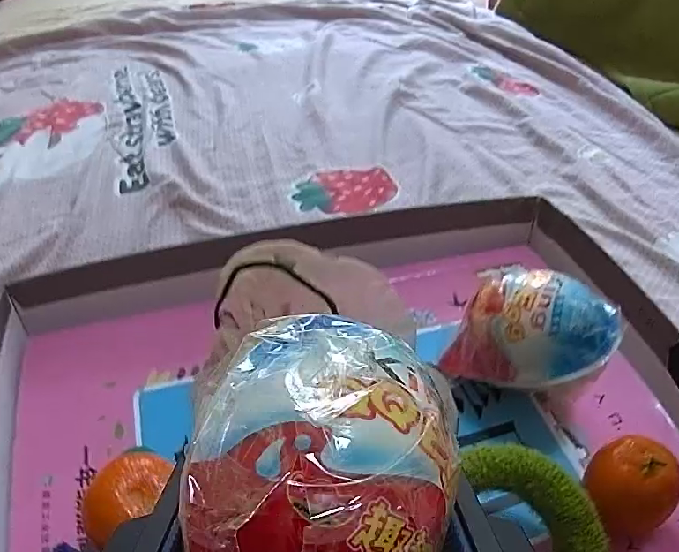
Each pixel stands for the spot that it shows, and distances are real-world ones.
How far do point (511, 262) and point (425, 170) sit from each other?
115mm

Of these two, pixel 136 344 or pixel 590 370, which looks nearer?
pixel 590 370

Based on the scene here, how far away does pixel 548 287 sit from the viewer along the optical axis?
19.9 centimetres

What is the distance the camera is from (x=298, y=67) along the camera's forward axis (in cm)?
52.2

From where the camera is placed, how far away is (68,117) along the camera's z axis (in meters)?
0.437

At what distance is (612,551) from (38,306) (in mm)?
279

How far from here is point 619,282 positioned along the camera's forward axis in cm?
25.3

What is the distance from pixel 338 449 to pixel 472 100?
0.467m

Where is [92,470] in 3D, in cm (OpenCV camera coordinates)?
(-9.8, 7.5, 19.0)

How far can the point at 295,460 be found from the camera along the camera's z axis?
7.6 cm

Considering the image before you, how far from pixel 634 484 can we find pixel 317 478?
5.52 inches

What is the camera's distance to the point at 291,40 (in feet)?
1.953

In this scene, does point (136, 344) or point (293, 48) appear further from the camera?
point (293, 48)

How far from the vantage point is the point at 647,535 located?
6.62 inches

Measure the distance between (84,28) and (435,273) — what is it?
650 millimetres

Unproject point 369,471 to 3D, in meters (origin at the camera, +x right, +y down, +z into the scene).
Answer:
(0.005, 0.029, 0.077)

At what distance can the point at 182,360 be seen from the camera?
0.780 feet

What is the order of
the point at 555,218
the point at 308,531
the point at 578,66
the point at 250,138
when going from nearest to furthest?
1. the point at 308,531
2. the point at 555,218
3. the point at 250,138
4. the point at 578,66

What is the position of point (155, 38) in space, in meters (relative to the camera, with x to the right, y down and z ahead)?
(-0.229, -0.306, 0.620)

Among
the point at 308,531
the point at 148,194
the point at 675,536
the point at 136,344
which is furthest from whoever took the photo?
the point at 148,194

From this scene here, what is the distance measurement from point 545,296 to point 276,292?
0.331 feet

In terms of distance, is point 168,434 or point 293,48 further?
point 293,48

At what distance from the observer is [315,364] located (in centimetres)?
9.0
